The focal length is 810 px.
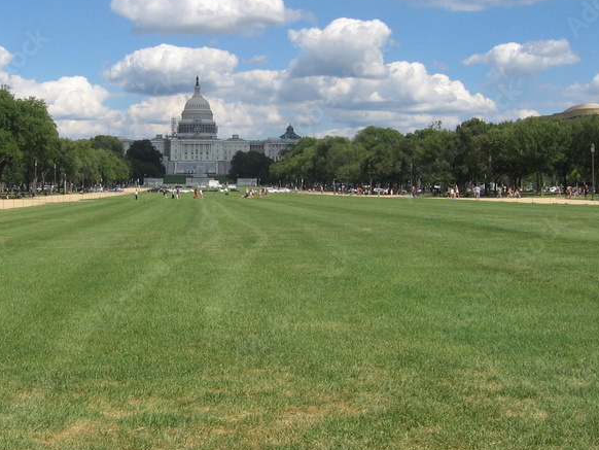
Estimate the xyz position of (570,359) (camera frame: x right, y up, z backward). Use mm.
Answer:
(3121, -1550, -9902)

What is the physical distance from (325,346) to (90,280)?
26.7ft

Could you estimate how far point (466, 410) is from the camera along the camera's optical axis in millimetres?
7883

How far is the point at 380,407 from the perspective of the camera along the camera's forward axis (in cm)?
798

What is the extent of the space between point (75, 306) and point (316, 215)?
3475 centimetres

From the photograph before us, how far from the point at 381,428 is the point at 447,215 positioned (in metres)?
40.6

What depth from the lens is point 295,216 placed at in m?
47.4

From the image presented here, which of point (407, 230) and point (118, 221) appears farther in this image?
point (118, 221)

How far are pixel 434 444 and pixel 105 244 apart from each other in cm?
2168

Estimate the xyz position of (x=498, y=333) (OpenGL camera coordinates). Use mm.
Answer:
(2691, -1461, -11512)

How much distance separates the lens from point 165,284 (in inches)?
656

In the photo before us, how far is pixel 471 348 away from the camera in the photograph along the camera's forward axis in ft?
34.5

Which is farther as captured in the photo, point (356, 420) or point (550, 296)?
point (550, 296)

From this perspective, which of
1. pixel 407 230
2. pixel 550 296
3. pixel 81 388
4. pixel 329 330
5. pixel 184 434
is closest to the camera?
pixel 184 434

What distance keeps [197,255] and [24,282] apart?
6985 mm

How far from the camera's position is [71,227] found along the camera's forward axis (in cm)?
3790

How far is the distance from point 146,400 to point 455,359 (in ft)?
12.4

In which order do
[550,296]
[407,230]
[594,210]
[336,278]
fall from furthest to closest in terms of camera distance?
[594,210] > [407,230] > [336,278] > [550,296]

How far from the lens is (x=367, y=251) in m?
23.6

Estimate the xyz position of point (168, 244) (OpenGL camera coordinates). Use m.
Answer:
(-4.47, -0.67, -27.36)

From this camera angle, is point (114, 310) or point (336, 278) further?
point (336, 278)

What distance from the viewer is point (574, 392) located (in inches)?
334

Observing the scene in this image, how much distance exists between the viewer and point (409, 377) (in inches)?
358
